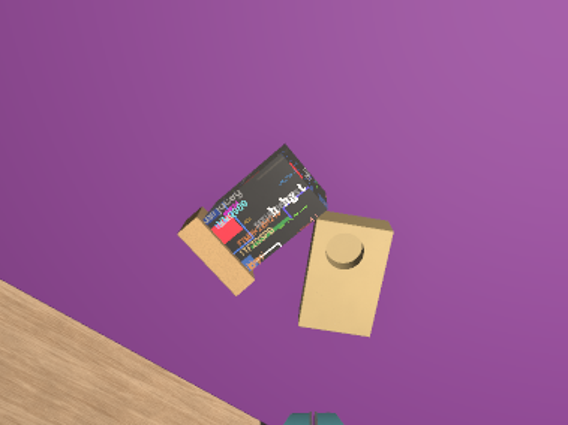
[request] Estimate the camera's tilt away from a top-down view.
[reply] 14°
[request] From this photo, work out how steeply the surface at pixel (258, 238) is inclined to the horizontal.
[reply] 0°
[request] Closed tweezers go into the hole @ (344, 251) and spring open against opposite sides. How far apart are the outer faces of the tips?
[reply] 3.0 cm
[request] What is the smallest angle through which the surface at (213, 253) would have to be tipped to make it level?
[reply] 11°
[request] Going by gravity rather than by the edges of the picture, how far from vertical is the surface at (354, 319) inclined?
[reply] 90°
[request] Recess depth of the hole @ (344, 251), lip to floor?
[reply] 1.5 cm
